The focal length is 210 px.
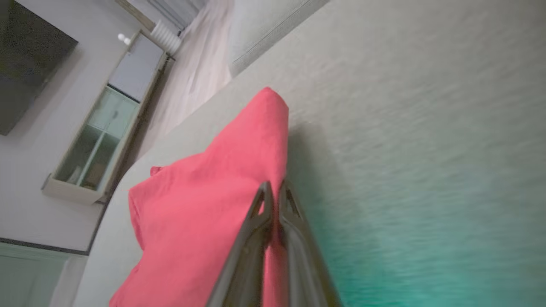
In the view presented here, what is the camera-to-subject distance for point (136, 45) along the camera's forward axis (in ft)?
7.43

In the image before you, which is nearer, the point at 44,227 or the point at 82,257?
the point at 44,227

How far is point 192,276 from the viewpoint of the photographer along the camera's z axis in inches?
5.52

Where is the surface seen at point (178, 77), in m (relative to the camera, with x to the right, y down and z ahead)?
(-1.013, -0.995, 2.224)

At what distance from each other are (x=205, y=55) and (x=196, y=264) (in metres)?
2.12

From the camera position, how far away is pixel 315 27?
0.744 ft

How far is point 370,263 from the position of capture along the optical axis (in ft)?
0.34

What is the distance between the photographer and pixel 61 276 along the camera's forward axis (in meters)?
1.67

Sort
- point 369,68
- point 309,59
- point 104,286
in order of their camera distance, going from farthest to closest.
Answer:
point 104,286 > point 309,59 > point 369,68

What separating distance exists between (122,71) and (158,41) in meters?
0.77

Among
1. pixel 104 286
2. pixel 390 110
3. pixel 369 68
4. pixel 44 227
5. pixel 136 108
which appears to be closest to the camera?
pixel 390 110

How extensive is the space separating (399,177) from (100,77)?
300.1 centimetres

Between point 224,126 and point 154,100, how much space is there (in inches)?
109.64

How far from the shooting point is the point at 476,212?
0.09 m

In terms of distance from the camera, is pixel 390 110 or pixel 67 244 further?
pixel 67 244

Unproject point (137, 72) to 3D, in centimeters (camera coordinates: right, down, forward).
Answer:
(-144.3, -103.6, 218.3)

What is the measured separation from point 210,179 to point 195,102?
1545 mm

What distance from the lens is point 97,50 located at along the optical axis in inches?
88.09

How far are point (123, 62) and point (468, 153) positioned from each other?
9.198 ft

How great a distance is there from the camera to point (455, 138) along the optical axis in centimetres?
9.9

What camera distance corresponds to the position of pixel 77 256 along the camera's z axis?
68.56 inches

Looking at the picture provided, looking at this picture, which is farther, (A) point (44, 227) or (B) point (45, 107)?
(B) point (45, 107)

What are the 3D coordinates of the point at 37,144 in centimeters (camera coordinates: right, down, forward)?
(-195.7, -21.6, 164.7)
